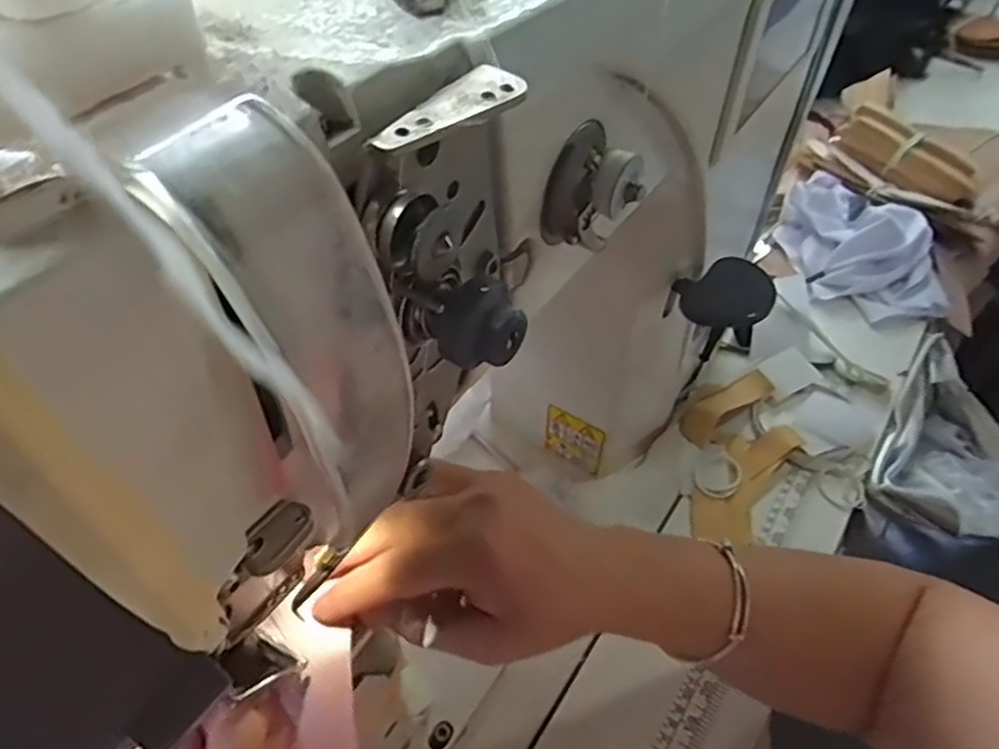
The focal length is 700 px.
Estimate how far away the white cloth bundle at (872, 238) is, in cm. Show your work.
Opposite edges: (774, 231), (948, 303)
Physical size: about 19.1 cm
Size in pixels = sqrt((948 - 774)^2 + (303 - 231)^2) = 188 px
Depth = focal length * physical size / size in pixels = 700 * 19.1 / 188 = 71.1 cm
